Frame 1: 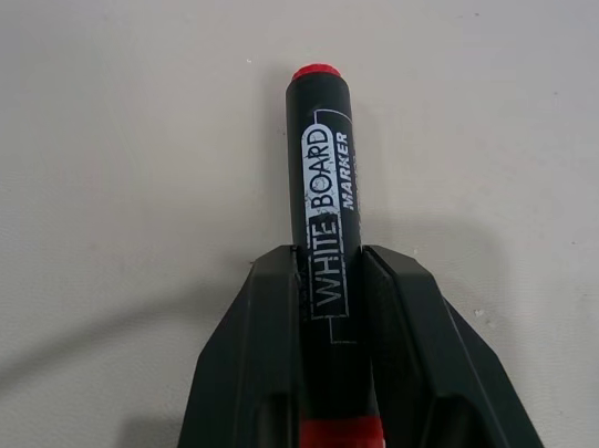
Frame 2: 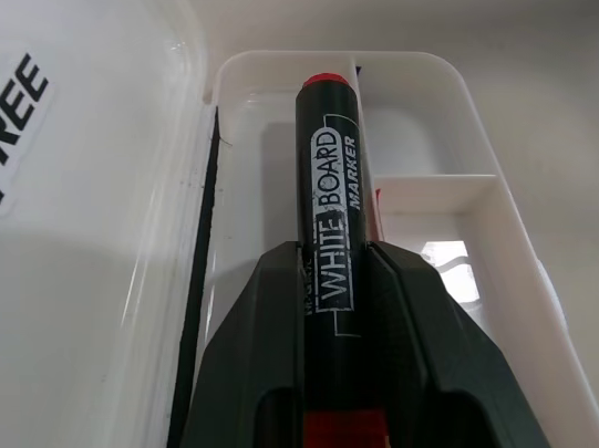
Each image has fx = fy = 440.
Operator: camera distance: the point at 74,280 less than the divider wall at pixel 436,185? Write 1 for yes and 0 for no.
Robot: 1
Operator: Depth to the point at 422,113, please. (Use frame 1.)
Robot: 0.130 metres
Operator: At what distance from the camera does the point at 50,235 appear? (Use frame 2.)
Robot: 0.091 metres
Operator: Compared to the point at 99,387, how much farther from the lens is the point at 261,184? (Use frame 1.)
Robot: 0.023 metres
